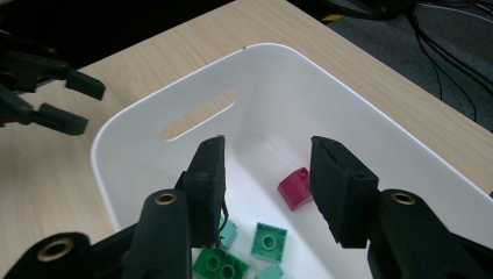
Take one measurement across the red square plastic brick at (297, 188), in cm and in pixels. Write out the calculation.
True size ~ 3.4 cm
Endpoints: (290, 175), (305, 203)
Size in pixels = sqrt((305 - 290)**2 + (203 - 175)**2) = 32 px
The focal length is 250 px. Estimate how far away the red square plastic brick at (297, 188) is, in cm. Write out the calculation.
Distance = focal length * true size / size in pixels = 250 * 3.4 / 32 = 26.6 cm
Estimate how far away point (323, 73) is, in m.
0.201
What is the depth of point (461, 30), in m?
1.453
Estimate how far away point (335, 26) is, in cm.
149.8
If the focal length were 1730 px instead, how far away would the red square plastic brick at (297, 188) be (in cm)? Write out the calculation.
Distance = focal length * true size / size in pixels = 1730 * 3.4 / 32 = 183.8 cm
